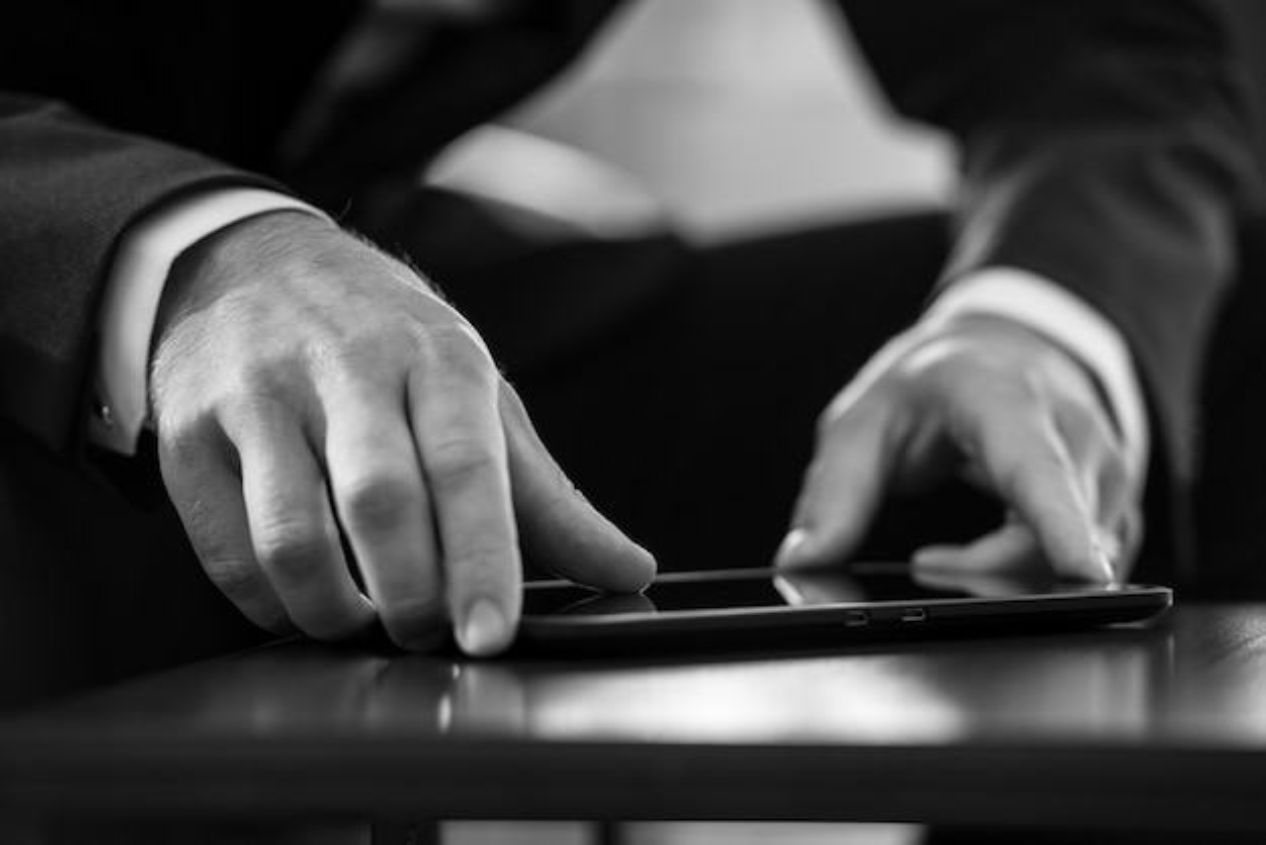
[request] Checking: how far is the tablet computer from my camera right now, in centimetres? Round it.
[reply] 64 centimeters
